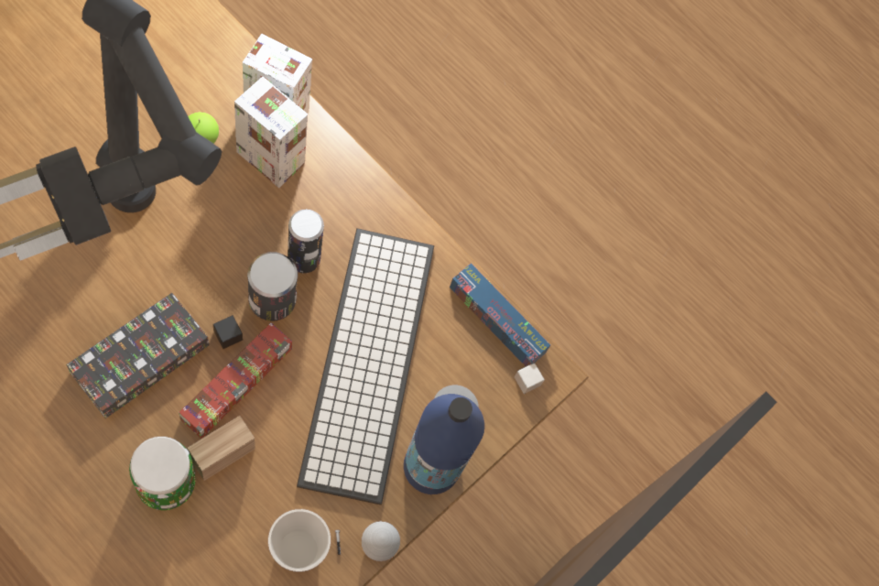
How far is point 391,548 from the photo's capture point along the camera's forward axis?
179.7 centimetres

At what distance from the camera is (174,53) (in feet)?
6.92

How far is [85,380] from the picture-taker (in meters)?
1.84

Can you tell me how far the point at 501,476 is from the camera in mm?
2695

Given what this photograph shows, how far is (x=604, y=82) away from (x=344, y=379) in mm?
1469

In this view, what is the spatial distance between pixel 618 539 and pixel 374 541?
1.364 ft

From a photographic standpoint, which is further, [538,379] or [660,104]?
[660,104]

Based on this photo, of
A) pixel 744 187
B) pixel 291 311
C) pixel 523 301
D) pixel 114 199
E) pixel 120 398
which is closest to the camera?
pixel 114 199

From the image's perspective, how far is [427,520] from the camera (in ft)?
6.13

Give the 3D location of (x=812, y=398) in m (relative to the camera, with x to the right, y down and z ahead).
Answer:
(0.857, 0.243, 2.857)

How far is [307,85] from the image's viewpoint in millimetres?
2006

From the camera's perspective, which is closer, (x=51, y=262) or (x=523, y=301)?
(x=51, y=262)

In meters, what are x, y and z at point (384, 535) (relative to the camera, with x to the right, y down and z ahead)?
(-0.080, 0.350, 1.795)

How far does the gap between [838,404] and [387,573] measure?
111.0cm

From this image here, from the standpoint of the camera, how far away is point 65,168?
62.09 inches

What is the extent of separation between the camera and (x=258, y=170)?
204.7cm

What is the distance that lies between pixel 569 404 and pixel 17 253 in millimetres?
1466
